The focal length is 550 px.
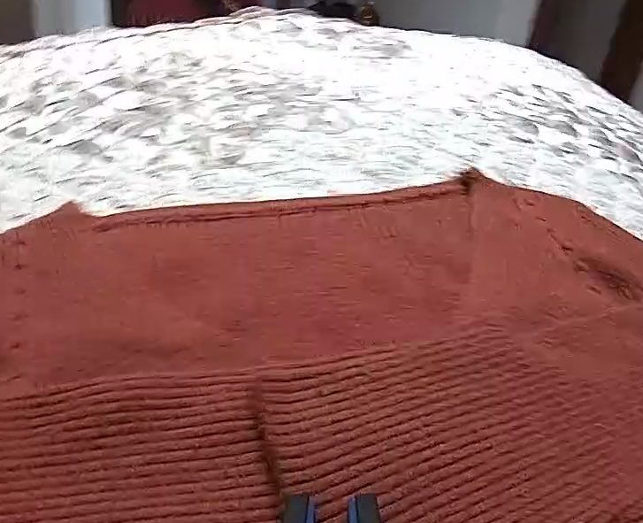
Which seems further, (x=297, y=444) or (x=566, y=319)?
(x=566, y=319)

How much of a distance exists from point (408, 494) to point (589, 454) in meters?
0.058

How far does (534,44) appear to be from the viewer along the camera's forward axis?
236.5 cm

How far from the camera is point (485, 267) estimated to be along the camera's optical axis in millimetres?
214

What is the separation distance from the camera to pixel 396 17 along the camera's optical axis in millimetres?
2928

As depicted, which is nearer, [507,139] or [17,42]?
[507,139]

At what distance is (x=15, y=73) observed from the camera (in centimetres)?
38.3

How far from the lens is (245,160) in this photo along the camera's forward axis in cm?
27.6

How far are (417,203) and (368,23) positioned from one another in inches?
123.45

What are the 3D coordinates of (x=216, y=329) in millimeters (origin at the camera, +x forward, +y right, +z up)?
(170, -33, -21)

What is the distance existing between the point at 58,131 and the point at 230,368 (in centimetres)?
22.4

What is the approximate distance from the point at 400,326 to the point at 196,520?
0.096m

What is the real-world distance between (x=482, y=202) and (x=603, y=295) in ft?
0.238

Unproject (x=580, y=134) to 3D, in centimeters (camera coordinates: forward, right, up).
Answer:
(39.7, 20.5, 11.1)

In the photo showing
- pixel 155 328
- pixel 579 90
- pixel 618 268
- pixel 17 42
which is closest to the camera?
pixel 155 328

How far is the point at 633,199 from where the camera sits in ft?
1.042

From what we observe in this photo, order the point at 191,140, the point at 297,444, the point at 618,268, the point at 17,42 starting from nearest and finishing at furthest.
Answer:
1. the point at 297,444
2. the point at 618,268
3. the point at 191,140
4. the point at 17,42

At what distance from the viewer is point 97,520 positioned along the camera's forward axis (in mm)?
109

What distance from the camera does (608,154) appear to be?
14.66 inches

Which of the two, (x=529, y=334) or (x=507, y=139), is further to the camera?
(x=507, y=139)

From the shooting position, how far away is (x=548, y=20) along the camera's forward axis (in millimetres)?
2391

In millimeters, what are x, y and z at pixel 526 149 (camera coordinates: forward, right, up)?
(343, 136, 79)

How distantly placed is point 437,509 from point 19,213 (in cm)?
21.7
